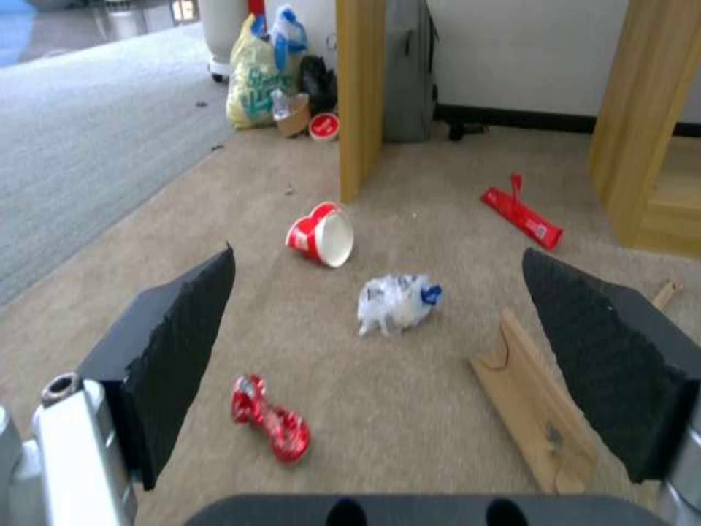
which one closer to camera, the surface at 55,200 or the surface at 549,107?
the surface at 55,200
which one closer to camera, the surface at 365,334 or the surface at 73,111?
the surface at 365,334
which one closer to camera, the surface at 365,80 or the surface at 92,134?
the surface at 365,80
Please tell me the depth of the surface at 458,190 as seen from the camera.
1012 millimetres
